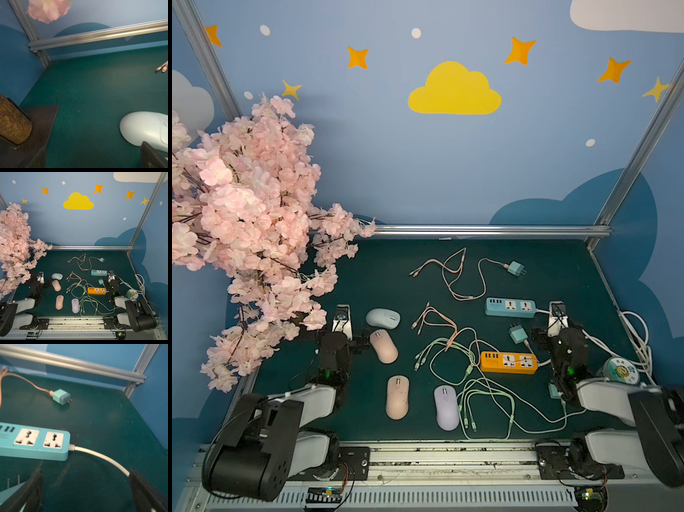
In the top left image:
Question: Is the light blue mouse at <155, 130> found on the right side of the jaws from the camera's view?
Answer: yes

Question: If the end effector travels 88 millimeters straight along where it's pointed, does it stop short of the light blue mouse at <155, 130>?
Answer: no

